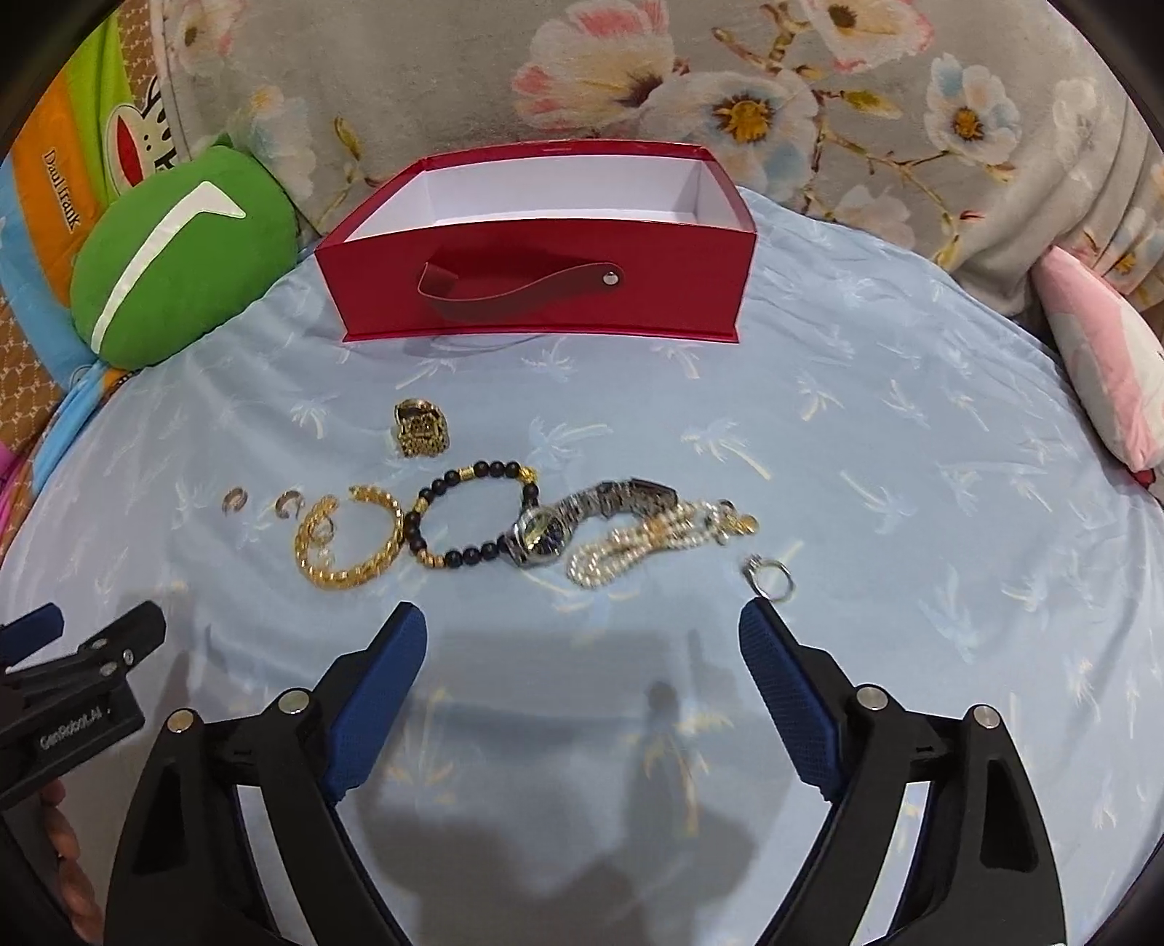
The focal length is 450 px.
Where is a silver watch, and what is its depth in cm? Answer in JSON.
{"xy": [543, 530], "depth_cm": 19.6}
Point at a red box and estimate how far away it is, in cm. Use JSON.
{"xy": [612, 238], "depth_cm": 26.0}
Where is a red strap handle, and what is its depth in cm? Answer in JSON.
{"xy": [591, 277], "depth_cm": 28.3}
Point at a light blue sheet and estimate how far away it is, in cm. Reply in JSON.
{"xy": [583, 773], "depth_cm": 13.4}
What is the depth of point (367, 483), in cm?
22.5
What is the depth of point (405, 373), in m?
0.295
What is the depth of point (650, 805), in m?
0.126
